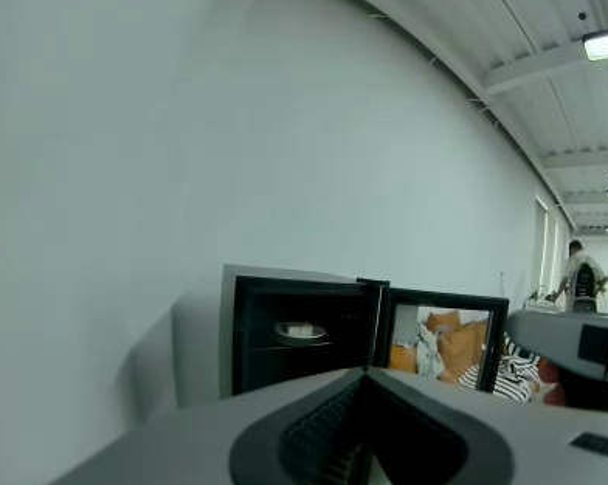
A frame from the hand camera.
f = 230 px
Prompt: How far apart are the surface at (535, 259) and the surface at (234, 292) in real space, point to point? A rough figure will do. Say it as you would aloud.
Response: three thousand seven hundred thirty millimetres

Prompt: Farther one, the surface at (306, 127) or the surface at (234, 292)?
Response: the surface at (306, 127)

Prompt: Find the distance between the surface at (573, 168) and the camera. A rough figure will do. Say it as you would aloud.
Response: one thousand six hundred sixty-two millimetres

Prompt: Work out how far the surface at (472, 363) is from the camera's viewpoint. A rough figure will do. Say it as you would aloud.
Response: five hundred seven millimetres

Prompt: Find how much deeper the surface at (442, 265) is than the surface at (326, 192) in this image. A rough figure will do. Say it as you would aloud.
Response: three hundred eleven millimetres

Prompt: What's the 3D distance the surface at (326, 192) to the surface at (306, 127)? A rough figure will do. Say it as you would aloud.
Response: three hundred eleven millimetres

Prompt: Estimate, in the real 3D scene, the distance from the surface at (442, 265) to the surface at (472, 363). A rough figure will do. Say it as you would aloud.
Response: nine hundred ninety-six millimetres

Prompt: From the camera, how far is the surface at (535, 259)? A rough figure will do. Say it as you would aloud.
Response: two thousand two hundred eighteen millimetres

